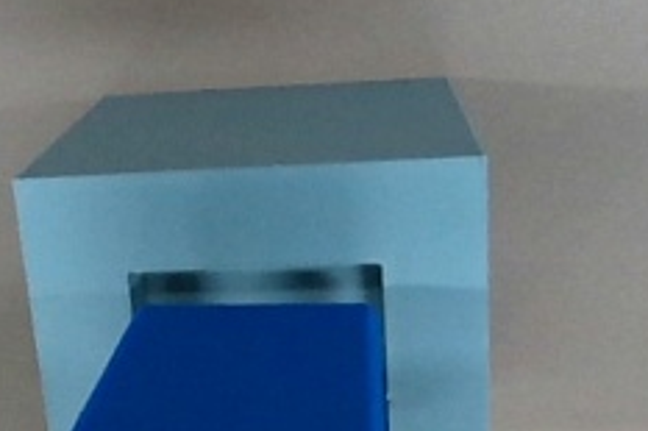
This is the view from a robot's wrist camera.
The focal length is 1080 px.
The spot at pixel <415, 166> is 7.8 centimeters above the tabletop.
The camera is 27.5 centimeters above the tabletop.
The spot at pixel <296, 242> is 7.8 centimeters above the tabletop.
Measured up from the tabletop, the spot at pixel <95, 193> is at 7.7 centimeters.
